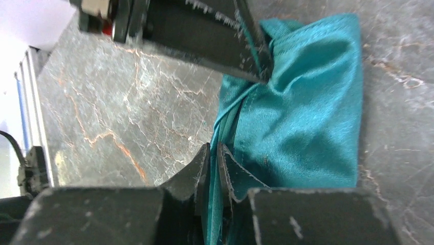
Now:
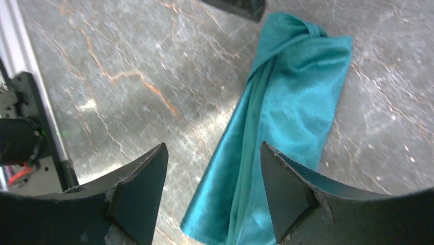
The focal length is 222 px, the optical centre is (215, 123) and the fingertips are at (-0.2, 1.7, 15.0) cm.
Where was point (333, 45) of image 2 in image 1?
[318, 36]
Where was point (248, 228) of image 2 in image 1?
out of view
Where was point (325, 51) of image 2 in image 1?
[307, 51]
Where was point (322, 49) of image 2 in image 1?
[301, 50]
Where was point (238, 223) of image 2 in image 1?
out of view
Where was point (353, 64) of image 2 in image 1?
[383, 63]
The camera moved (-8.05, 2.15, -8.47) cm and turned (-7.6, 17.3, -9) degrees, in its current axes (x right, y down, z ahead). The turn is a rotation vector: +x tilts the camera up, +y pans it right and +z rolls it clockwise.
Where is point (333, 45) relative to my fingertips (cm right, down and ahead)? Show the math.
In image 1: (318, 36)
Lens distortion: small
Without the rotation = (318, 36) rotated by (7.6, -17.3, 9) degrees = (262, 22)
Parallax in x = 262 - 333 = -71 px
Pixels from centre = 262 - 215 = 47 px
Depth = (focal length * move right - pixels from centre * move ahead) / parallax = (222 * (-8.05) - 47 * (-8.47)) / (-71) = (-1787.1 - (-398.09)) / (-71) = -1389.01 / (-71) = 19.6 cm
Right of the camera = (x - centre x) * depth / focal length = (333 - 215) * 19.6 / 222 = 10.4 cm
Down from the camera = (y - centre y) * depth / focal length = (45 - 123) * 19.6 / 222 = -6.9 cm
From the fingertips = (right, down, depth) - fingertips = (10.4, -6.9, 19.6) - (-0.2, 1.7, 15.0) = (10.6, -8.6, 4.6) cm
If I closed now, would that point be between the fingertips? no
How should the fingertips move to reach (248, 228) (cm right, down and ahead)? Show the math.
In image 1: out of view, so can't triangulate
Depth by eye: about 19.2 cm
Right of the camera = (x - centre x) * depth / focal length = (248 - 215) * 19.2 / 222 = 2.9 cm
Down from the camera = (y - centre y) * depth / focal length = (228 - 123) * 19.2 / 222 = 9.1 cm
From the fingertips = (right, down, depth) - fingertips = (2.9, 9.1, 19.2) - (-0.2, 1.7, 15.0) = (3.1, 7.4, 4.2) cm
If I closed now, would that point be between the fingertips? no
